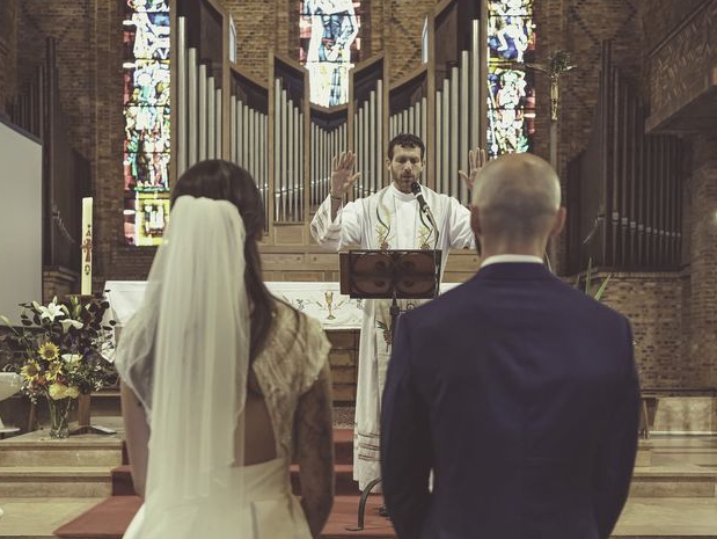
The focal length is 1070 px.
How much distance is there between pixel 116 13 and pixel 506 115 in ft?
18.5

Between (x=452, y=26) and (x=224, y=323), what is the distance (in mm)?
9295

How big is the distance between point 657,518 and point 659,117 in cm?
748

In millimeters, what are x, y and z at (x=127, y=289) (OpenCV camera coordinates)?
(-1914, 164, 8840)

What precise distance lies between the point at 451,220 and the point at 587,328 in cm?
351

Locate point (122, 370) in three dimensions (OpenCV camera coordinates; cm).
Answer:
(-50, 21, 226)

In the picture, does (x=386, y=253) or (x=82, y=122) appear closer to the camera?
(x=386, y=253)

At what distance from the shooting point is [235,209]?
86.9 inches

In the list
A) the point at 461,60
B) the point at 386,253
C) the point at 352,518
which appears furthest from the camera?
the point at 461,60

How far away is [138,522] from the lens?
239 centimetres

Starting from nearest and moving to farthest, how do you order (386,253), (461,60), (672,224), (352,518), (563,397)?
(563,397), (386,253), (352,518), (461,60), (672,224)

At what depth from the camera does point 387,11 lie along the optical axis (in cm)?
1467

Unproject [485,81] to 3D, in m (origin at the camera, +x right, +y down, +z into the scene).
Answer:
(1.25, -1.85, 10.48)

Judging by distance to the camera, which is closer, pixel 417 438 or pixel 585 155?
pixel 417 438

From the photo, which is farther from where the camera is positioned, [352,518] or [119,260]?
[119,260]

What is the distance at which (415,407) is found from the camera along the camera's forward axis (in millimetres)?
2035

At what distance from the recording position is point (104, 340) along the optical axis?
745 centimetres

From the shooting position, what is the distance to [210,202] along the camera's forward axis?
2195 mm

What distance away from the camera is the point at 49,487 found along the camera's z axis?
6583 mm

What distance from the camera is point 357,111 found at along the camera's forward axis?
36.2ft

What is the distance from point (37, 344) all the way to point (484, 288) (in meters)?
6.54

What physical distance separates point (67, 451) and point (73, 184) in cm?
790

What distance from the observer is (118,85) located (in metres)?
14.8
